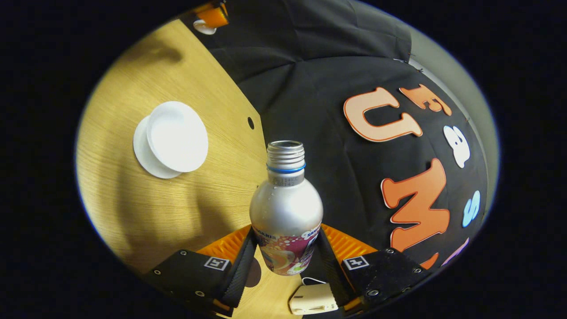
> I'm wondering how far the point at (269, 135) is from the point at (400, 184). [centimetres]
approx 62.1 cm
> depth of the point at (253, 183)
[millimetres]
Roughly 454 mm.
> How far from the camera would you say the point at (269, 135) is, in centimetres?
About 70.2 cm from the camera.
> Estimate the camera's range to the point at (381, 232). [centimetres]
The depth is 34.2 cm.
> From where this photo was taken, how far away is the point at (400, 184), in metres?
Somewhere near 0.368 m.
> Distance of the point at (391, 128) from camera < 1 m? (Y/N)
Y
